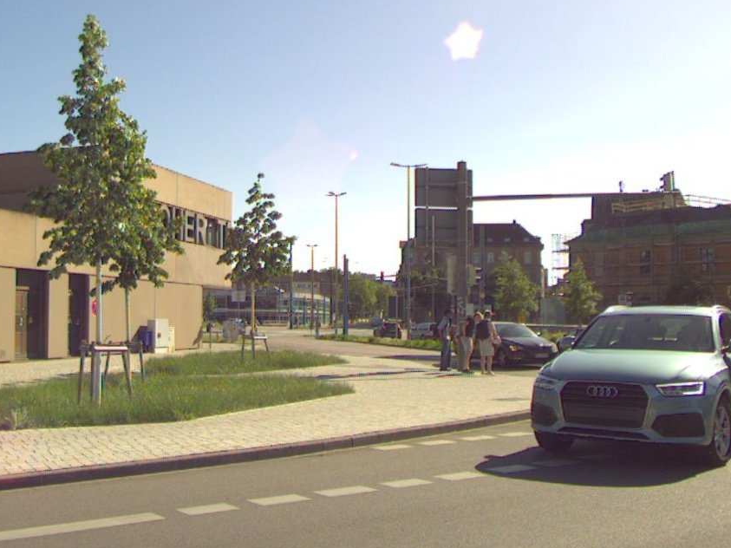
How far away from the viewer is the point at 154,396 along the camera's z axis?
1213cm

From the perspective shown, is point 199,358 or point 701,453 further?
point 199,358

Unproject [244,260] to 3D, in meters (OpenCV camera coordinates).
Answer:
(-3.81, -0.41, 26.51)

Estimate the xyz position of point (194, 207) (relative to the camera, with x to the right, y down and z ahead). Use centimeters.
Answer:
(-788, -297, 3876)

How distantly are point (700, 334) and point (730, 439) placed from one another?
5.77 feet

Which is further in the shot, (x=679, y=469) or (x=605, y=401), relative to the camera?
(x=605, y=401)

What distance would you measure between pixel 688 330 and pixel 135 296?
25.5 m

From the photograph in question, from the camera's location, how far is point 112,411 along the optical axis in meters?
11.7

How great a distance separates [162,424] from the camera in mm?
10606

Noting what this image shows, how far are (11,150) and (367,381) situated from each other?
63.5ft

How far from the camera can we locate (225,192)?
140ft

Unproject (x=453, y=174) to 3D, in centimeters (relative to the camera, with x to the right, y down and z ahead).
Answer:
(257, -295, 2747)

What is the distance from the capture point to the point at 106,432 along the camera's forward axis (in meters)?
9.86

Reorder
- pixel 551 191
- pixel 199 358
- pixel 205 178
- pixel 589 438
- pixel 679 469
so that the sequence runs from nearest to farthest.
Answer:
pixel 679 469, pixel 589 438, pixel 199 358, pixel 551 191, pixel 205 178

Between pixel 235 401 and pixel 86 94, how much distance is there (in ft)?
17.8

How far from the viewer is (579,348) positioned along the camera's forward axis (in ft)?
32.6

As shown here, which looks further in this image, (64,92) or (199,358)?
(199,358)

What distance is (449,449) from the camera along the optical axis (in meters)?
9.62

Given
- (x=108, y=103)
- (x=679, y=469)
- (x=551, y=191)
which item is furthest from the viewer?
(x=551, y=191)

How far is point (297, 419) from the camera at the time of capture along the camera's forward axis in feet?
37.3

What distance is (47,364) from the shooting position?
22.2 m

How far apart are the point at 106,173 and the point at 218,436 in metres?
5.35

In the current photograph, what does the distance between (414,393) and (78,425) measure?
7.12 metres
